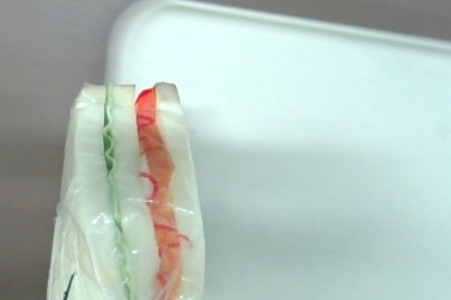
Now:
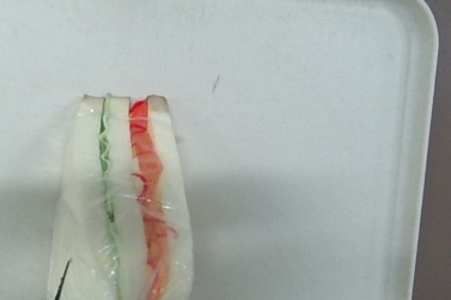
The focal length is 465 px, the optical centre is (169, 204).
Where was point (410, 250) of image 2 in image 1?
out of view
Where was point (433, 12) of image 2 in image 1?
out of view
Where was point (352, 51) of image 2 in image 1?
out of view
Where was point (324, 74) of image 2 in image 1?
out of view
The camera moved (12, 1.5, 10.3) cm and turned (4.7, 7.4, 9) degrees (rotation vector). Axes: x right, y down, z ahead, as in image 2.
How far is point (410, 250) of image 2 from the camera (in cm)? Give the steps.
In image 1: out of view, so can't triangulate
Depth by eye ≈ 31.0 cm
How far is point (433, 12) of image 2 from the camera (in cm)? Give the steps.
In image 1: out of view, so can't triangulate
Depth by eye ≈ 28.5 cm
